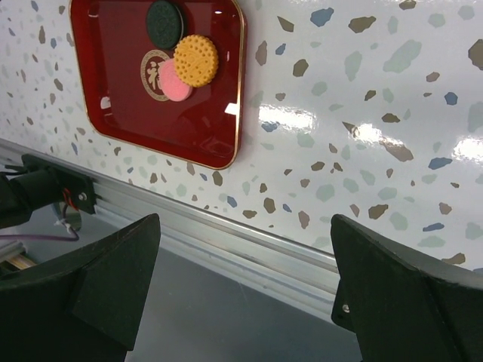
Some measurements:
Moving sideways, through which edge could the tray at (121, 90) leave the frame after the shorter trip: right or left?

left

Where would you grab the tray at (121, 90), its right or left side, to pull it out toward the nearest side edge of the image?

left

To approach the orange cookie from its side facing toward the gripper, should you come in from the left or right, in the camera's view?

right

